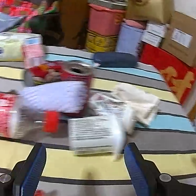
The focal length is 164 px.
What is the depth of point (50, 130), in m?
0.209
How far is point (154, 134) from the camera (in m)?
0.273
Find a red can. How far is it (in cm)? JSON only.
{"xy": [72, 73], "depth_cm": 22.2}
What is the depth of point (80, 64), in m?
0.247
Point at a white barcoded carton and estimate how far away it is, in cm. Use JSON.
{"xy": [91, 135], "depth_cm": 19.1}
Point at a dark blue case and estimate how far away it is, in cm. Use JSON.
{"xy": [115, 60], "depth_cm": 44.1}
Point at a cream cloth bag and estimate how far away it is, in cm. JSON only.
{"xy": [139, 100], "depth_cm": 28.9}
